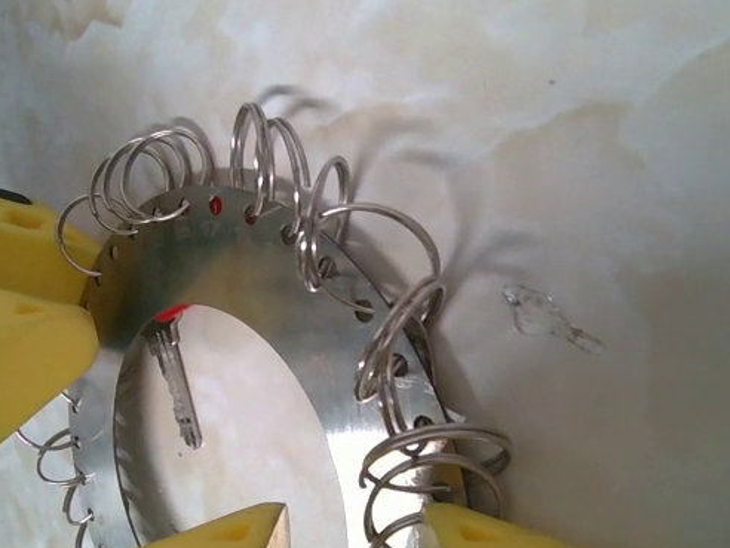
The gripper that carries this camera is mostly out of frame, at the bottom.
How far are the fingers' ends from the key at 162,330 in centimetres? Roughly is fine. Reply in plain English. The key at 162,330 sits 9 centimeters from the gripper's fingertips.
